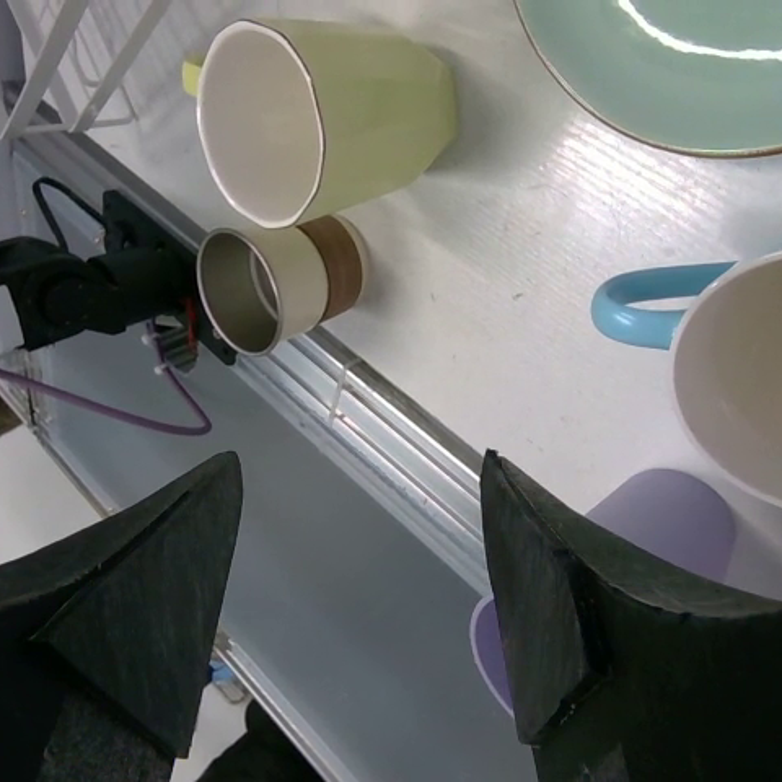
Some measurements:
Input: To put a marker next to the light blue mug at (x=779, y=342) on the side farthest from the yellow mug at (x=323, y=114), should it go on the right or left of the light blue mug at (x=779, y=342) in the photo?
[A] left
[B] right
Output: B
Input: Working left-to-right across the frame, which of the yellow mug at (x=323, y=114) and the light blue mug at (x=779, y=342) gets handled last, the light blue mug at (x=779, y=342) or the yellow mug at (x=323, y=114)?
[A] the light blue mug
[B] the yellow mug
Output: A
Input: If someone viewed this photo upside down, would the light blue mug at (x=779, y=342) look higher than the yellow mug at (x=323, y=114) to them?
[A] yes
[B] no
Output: A
